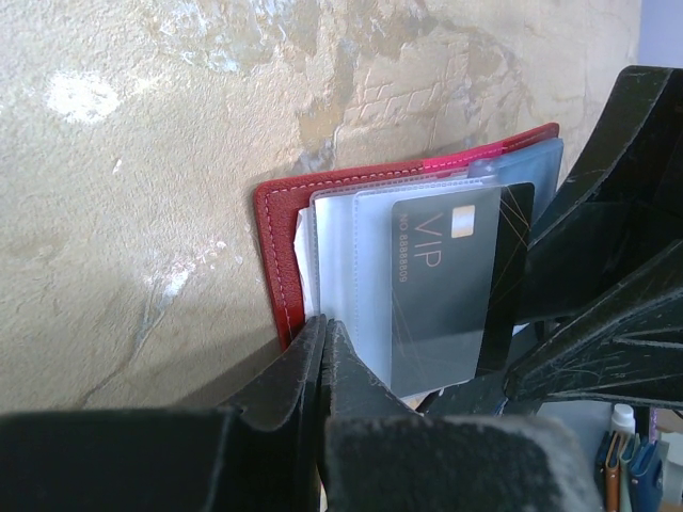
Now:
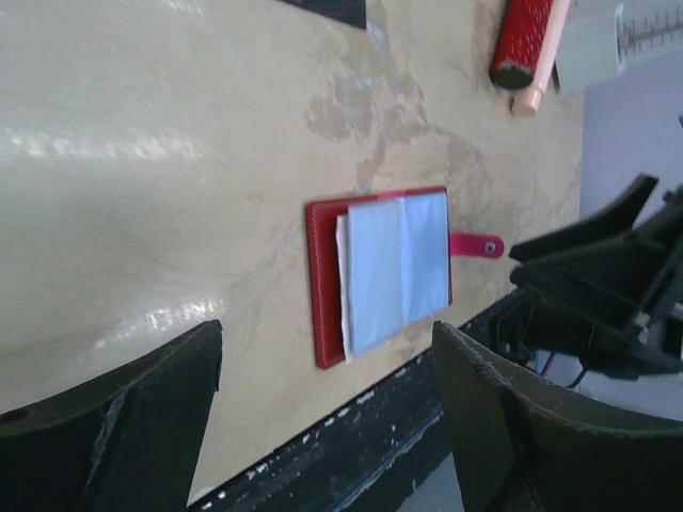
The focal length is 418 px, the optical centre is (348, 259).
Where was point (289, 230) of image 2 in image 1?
[158, 285]
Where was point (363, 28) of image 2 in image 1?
out of view
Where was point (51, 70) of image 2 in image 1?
out of view
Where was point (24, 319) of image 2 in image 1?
out of view
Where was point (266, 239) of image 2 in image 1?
[97, 322]
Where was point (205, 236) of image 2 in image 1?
out of view
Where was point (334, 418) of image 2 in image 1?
out of view
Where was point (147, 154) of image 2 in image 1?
out of view
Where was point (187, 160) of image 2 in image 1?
out of view
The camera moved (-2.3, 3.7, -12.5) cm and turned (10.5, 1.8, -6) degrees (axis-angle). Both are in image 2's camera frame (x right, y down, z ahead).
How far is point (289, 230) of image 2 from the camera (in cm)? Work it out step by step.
Match in image 1: (158, 285)
Lens distortion: small
Corrected for the turn = (158, 285) rotated by (-10.5, -1.8, 6) degrees = (131, 343)
Shift in x = 131 - 289 = -158 px
Pixels from centre = 131 - 348 = -217 px
Depth = (focal length * move right - pixels from centre * move ahead) / shift = (418 * (-2.3) - (-217) * (-12.5)) / (-158) = (-961.4 - 2712.5) / (-158) = -3673.9 / (-158) = 23.3 cm
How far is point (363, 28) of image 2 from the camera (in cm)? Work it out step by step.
Match in image 1: out of view, so can't triangulate
Estimated depth ≈ 26.1 cm
